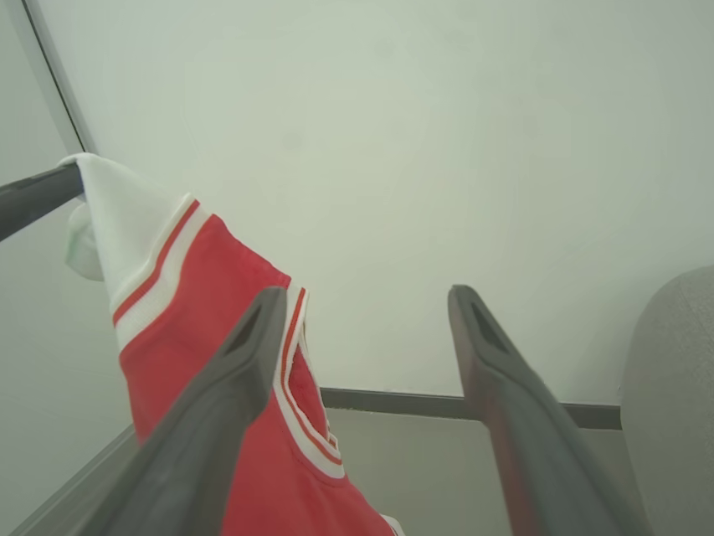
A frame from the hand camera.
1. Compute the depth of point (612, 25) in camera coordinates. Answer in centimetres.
I'd say 43.5 centimetres.
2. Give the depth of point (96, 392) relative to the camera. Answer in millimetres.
Roughly 781 millimetres.
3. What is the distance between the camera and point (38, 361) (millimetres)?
Depth: 702 millimetres.
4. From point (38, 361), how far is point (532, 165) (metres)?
Close to 0.834 metres.
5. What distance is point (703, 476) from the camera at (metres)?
It's about 0.283 metres away.
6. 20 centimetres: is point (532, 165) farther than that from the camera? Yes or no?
Yes
